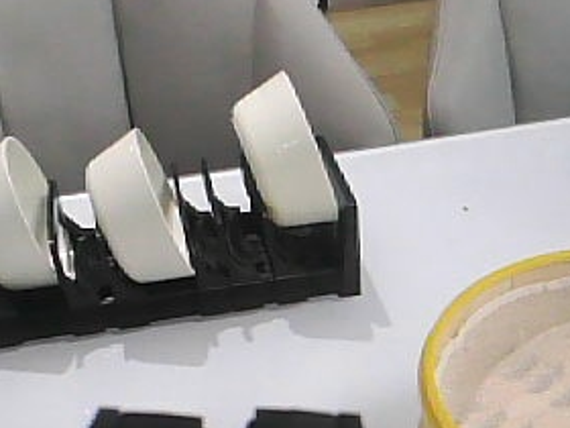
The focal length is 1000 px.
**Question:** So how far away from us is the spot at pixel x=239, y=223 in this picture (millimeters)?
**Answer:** 804 mm

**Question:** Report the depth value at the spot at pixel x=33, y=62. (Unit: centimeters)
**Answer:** 100.2 cm

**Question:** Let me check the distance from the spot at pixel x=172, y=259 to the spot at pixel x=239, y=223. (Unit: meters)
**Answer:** 0.110 m

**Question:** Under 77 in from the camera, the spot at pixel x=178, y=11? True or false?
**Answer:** true

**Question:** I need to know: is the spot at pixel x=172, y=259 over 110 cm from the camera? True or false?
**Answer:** false

